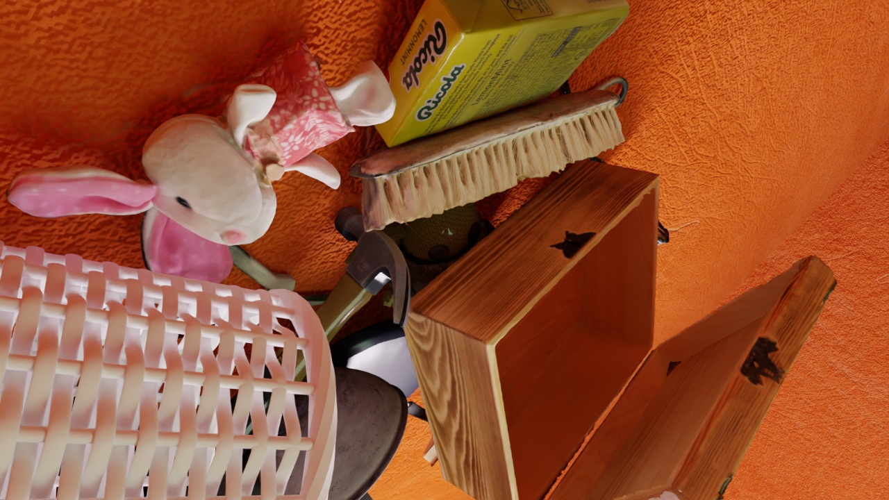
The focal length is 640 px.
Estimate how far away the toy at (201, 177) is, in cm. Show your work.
Edge pixels: (36, 216), (373, 61)
Actual size ≈ 21.7 cm
Size in the image = √((373 − 36)² + (216 − 61)²) = 371 px
Depth = focal length × actual size ÷ size in the image = 640 × 21.7 ÷ 371 = 37.4 cm
